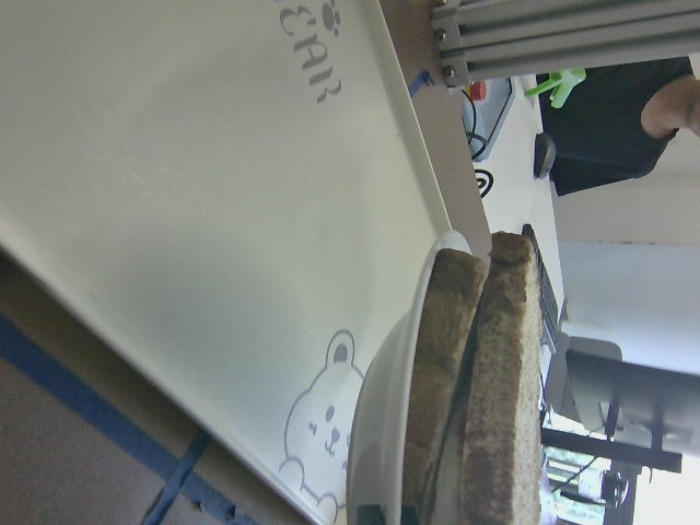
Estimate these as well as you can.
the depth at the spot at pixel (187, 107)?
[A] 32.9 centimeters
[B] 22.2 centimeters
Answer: B
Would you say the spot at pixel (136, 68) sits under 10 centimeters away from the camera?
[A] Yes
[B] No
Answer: B
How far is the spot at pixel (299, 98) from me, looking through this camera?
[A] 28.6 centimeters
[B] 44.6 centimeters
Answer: A
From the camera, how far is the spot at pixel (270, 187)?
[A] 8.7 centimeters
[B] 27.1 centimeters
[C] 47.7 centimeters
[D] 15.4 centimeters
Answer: B
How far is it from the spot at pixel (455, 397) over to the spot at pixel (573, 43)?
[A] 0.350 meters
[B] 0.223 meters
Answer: A
